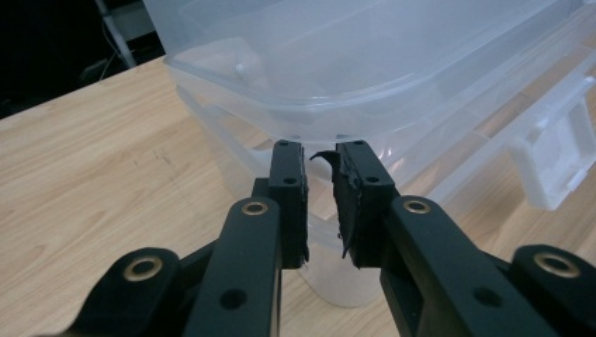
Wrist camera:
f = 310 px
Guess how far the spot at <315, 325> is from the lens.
The spot at <315, 325> sits about 19.5 cm away.

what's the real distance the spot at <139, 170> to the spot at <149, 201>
Around 4.5 cm.

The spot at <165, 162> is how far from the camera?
About 30.5 cm from the camera.

